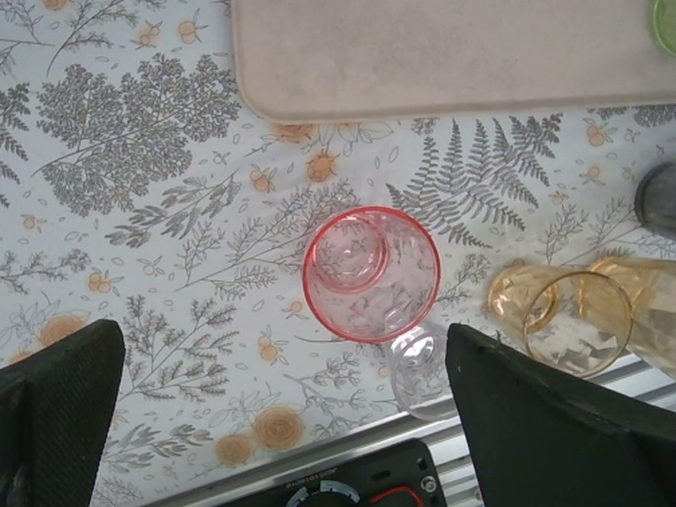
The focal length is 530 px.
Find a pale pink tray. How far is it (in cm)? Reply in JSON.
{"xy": [356, 31], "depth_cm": 37.2}
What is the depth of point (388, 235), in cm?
39.8
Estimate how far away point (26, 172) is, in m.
0.38
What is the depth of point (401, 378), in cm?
41.0
